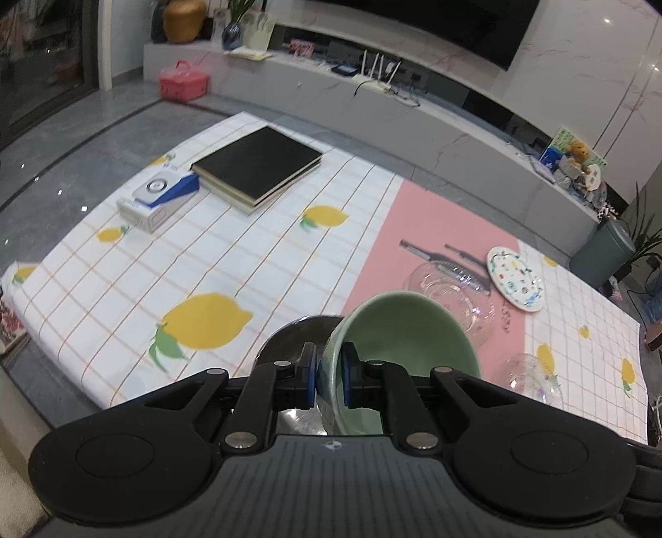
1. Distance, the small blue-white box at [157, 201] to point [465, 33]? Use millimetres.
1532 mm
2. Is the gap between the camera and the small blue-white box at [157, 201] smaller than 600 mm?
yes
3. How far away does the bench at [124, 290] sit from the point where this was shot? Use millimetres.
316 mm
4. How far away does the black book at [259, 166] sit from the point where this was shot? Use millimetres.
477 mm
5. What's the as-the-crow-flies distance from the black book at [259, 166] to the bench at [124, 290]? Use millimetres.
289 mm
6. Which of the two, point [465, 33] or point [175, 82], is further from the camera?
point [175, 82]
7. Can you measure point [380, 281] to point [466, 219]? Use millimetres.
294 mm
